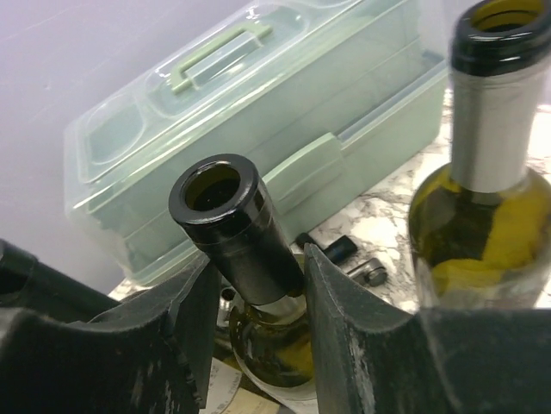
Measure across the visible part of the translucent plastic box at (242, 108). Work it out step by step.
Real size ≈ 26.1 cm
Opposite edges: (197, 40), (318, 223)
Apparent size = √((318 − 197)² + (223 − 40)²) = 219 px
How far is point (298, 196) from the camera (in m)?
0.357
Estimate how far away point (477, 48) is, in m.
0.101
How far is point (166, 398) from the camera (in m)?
0.072
